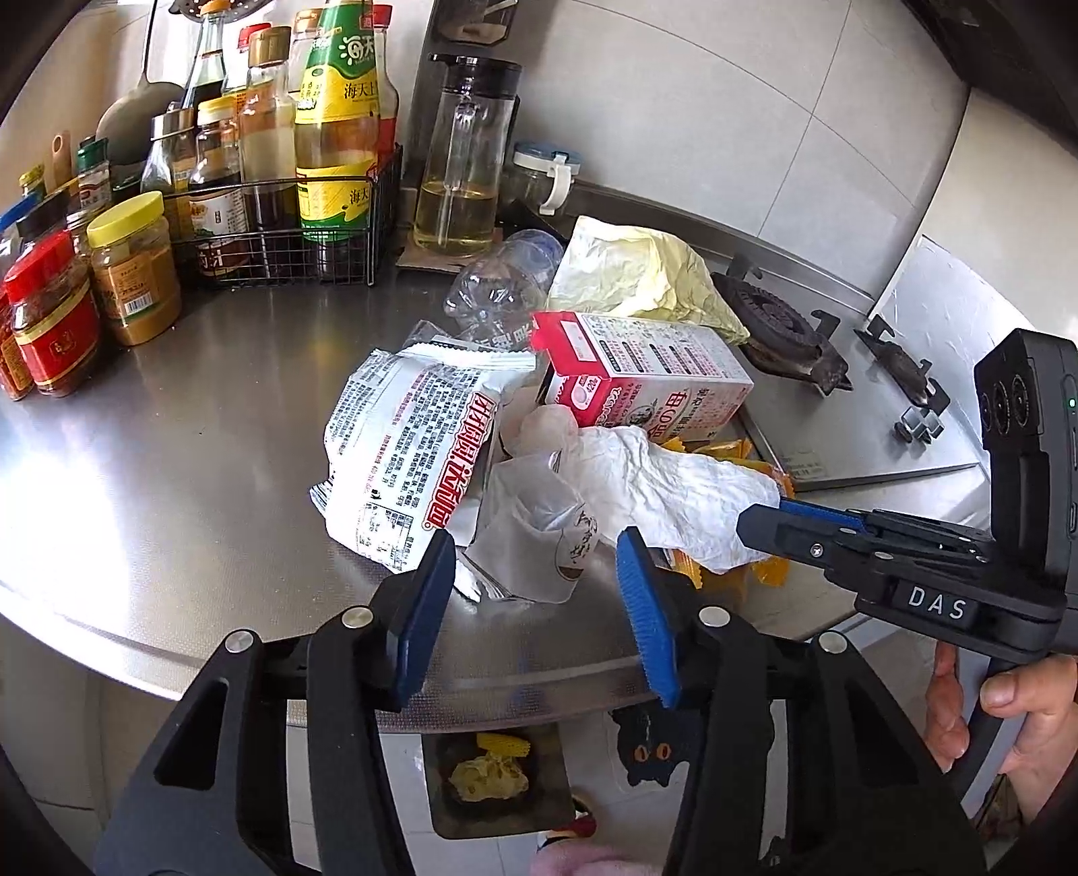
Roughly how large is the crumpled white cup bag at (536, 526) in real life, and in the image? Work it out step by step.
Physical span ≈ 5.2 cm
Opposite edges: (513, 597), (555, 472)
Span in the image = sqrt((555 - 513)^2 + (597 - 472)^2) = 132 px
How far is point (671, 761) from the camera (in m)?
0.752
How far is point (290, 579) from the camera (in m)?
0.152
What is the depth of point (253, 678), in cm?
5.2
